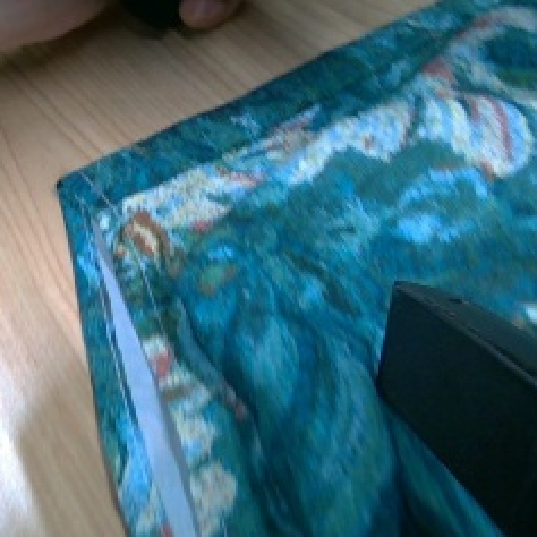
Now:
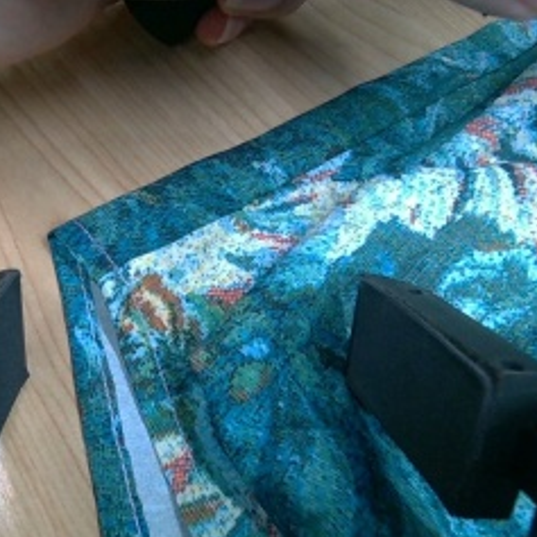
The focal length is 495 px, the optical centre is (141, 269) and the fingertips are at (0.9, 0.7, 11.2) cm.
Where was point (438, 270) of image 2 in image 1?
[395, 187]
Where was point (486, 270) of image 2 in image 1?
[441, 188]
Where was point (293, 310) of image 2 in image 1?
[258, 221]
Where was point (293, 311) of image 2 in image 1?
[258, 222]
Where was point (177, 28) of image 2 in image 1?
[162, 11]
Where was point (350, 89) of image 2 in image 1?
[322, 53]
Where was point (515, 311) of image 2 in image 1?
[468, 225]
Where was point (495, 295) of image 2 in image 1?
[449, 211]
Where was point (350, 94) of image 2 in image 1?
[321, 56]
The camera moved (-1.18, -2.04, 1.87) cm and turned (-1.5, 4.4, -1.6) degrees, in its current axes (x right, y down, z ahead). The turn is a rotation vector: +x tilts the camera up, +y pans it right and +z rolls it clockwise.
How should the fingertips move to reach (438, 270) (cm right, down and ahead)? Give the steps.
Same point in image 1: (395, 187)
Lens distortion: small
Corrected for the turn = (395, 187) rotated by (1.5, -4.4, 1.6) degrees = (352, 183)
Parallax in y = 183 − 270 = -87 px
Pixels from centre = 183 − 269 = -86 px
Depth = (focal length × move down − pixels from centre × move ahead) ÷ parallax = (495 × (-2.04) − (-86) × 1.87) ÷ (-87) = (-1009.8 − (-160.82)) ÷ (-87) = -848.98 ÷ (-87) = 9.8 cm
Right of the camera = (x − centre x) × depth ÷ focal length = (438 − 141) × 9.8 ÷ 495 = 5.9 cm
Down from the camera = (y − centre y) × depth ÷ focal length = (270 − 269) × 9.8 ÷ 495 = 0.0 cm
Offset = (right, down, depth) − fingertips = (5.9, 0.0, 9.8) − (0.9, 0.7, 11.2) = (5.0, -0.7, -1.4) cm
Between the fingers? no
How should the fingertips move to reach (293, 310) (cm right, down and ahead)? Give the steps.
Same point in image 1: (258, 221)
Lens distortion: small
Corrected for the turn = (258, 221) rotated by (1.5, -4.4, 1.6) degrees = (220, 211)
Parallax in y = 211 − 310 = -99 px
Pixels from centre = 211 − 269 = -58 px
Depth = (focal length × move down − pixels from centre × move ahead) ÷ parallax = (495 × (-2.04) − (-58) × 1.87) ÷ (-99) = (-1009.8 − (-108.46)) ÷ (-99) = -901.34 ÷ (-99) = 9.1 cm
Right of the camera = (x − centre x) × depth ÷ focal length = (293 − 141) × 9.1 ÷ 495 = 2.8 cm
Down from the camera = (y − centre y) × depth ÷ focal length = (310 − 269) × 9.1 ÷ 495 = 0.8 cm
Offset = (right, down, depth) − fingertips = (2.8, 0.8, 9.1) − (0.9, 0.7, 11.2) = (1.9, 0.1, -2.1) cm
Between the fingers? yes
